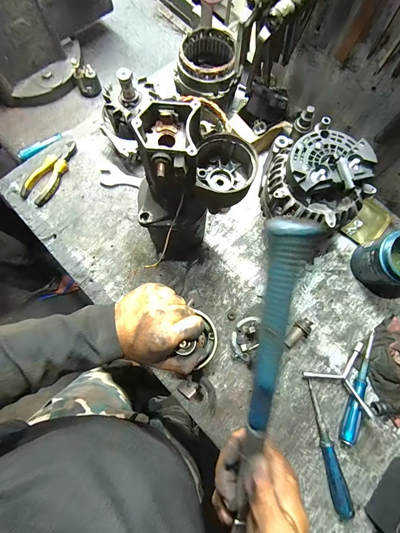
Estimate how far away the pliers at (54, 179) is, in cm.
55.2
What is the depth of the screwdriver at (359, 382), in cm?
46.2
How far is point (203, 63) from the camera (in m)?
0.505
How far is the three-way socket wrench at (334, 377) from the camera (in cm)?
45.7
